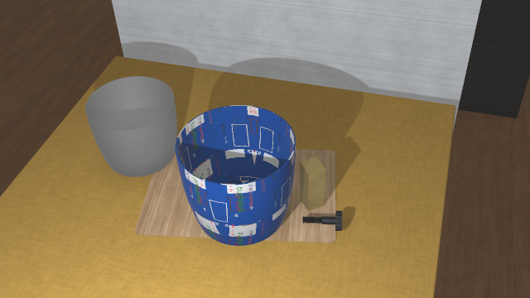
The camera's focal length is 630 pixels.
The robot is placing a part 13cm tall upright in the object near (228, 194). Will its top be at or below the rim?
yep
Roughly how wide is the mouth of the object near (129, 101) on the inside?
18cm
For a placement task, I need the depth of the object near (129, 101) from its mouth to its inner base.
14cm
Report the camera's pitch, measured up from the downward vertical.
48 deg
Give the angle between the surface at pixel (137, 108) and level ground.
83 deg
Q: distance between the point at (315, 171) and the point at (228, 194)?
20cm
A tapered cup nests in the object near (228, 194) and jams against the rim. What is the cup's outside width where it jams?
21cm
